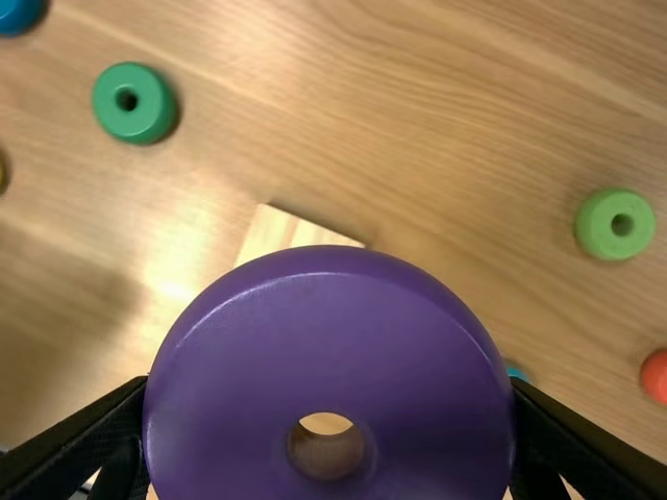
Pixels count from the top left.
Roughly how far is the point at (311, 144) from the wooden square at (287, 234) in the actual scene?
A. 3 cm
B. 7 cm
B.
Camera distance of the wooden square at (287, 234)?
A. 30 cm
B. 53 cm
A.
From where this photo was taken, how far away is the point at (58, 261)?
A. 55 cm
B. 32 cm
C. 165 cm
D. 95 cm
B.
